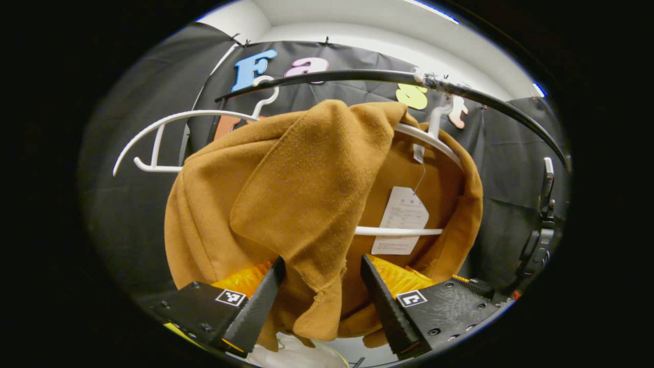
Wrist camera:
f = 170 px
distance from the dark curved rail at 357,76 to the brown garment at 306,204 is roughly fifteen centimetres
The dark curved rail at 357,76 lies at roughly thirteen centimetres from the camera.
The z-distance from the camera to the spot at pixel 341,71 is thirteen centimetres.
